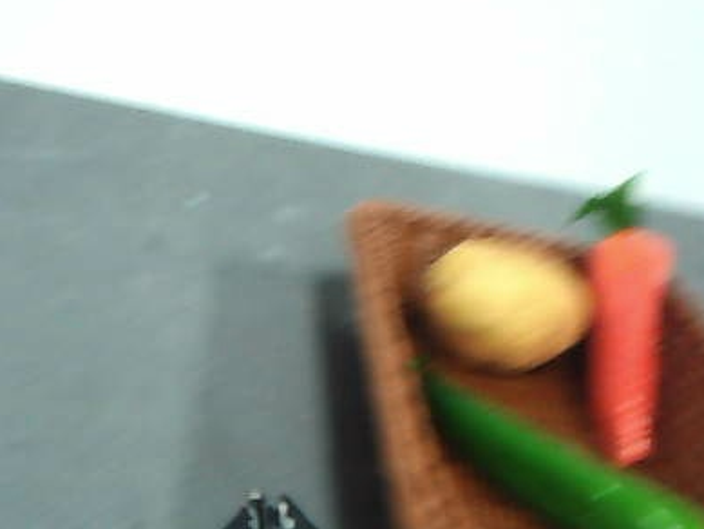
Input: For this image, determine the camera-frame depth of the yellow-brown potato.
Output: 39.6 centimeters
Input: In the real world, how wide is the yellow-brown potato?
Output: 8.9 centimeters
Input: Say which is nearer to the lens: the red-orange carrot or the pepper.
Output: the pepper
